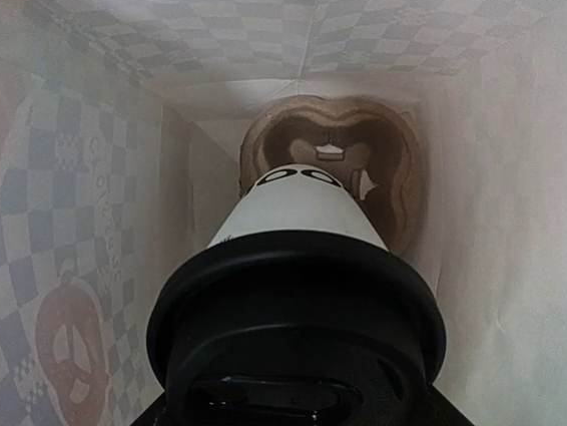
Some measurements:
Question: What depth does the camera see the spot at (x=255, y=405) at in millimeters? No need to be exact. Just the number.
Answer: 73

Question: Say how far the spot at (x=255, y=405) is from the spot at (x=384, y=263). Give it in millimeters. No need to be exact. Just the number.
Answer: 46

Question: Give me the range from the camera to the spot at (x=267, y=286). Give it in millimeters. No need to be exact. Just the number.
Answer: 66

